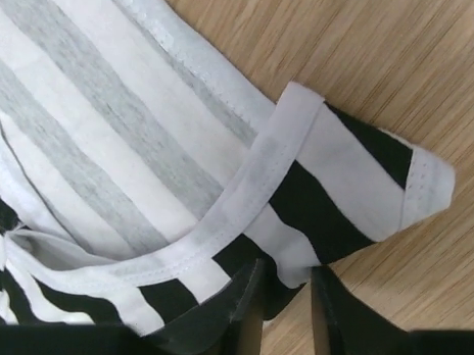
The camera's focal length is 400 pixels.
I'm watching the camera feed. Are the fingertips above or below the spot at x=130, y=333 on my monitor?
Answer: above
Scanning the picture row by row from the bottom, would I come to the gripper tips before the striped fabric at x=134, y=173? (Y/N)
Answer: Y
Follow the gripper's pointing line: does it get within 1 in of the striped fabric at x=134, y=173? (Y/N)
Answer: N
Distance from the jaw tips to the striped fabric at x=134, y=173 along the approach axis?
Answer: approximately 3.9 cm
